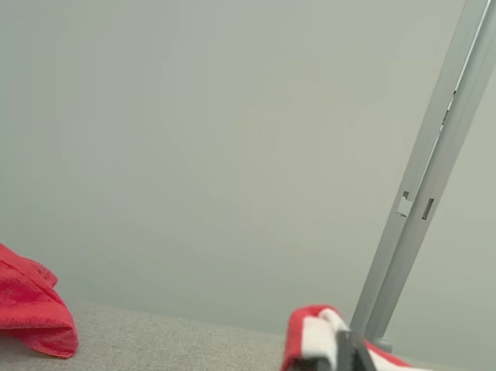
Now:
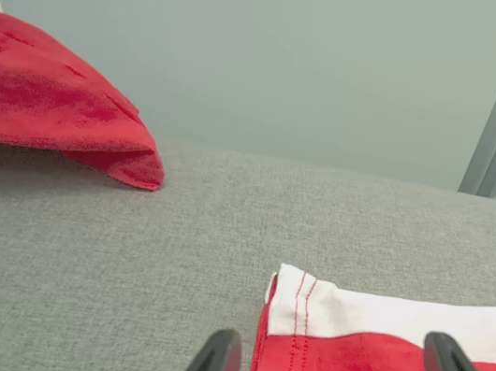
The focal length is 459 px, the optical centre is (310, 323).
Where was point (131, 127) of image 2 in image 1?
[53, 307]
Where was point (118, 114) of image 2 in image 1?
[42, 297]
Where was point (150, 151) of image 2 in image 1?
[68, 327]
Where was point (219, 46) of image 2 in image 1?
[135, 214]
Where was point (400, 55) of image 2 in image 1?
[289, 229]
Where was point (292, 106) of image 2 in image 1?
[198, 264]
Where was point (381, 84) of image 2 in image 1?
[275, 250]
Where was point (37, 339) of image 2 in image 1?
out of view
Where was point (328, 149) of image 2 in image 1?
[231, 300]
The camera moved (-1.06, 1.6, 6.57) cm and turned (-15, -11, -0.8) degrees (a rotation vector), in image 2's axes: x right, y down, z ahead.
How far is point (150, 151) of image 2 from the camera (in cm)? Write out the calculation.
In image 1: (68, 327)
Lens distortion: small
Corrected for the turn = (68, 327) rotated by (15, 11, 0.8) degrees = (167, 206)
Disparity in y = 206 - 151 = 55 px
Pixels from centre = 206 - 323 = -117 px
Depth = (focal length * move down - pixels from centre * move ahead) / disparity = (459 * 1.6 - (-117) * 6.57) / 55 = (734.4 - (-768.69)) / 55 = 1503.09 / 55 = 27.3 cm
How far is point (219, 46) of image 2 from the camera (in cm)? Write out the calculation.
In image 1: (135, 214)
Lens distortion: too large to triangulate
Depth by eye ~ 56.1 cm
